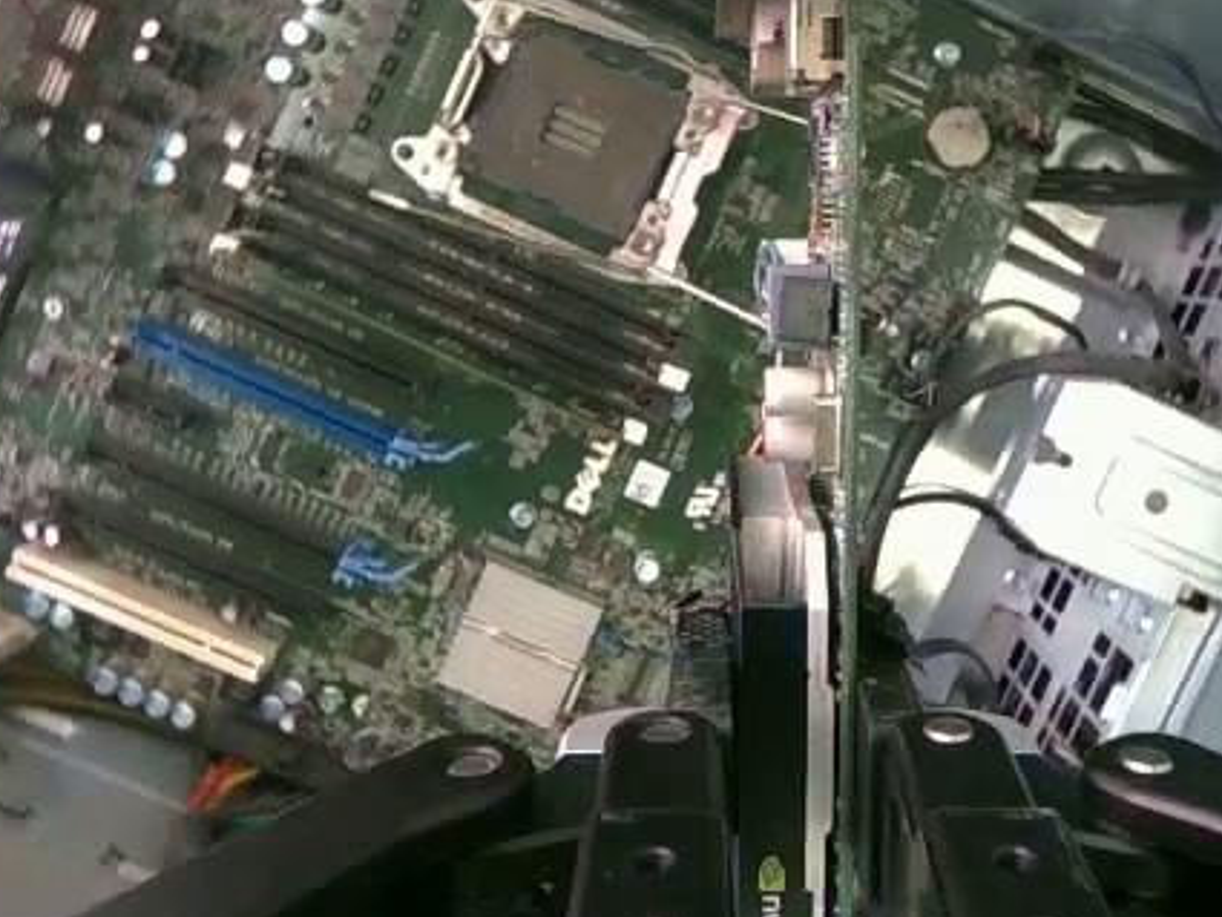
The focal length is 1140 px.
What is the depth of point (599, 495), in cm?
37.2
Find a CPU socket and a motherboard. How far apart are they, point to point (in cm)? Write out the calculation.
CPU socket: at (582, 130), depth ≈ 36.4 cm
Motherboard: at (366, 406), depth ≈ 36.6 cm
Gap in the image plane ≈ 11.3 cm
Depth gap = 36.6 - 36.4 = 0.2 cm
Distance = sqrt(gap in the image plane^2 + depth gap^2) = sqrt(11.3^2 + 0.2^2) = 11.3 cm
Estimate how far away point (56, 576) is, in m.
0.354
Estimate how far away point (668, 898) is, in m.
0.077
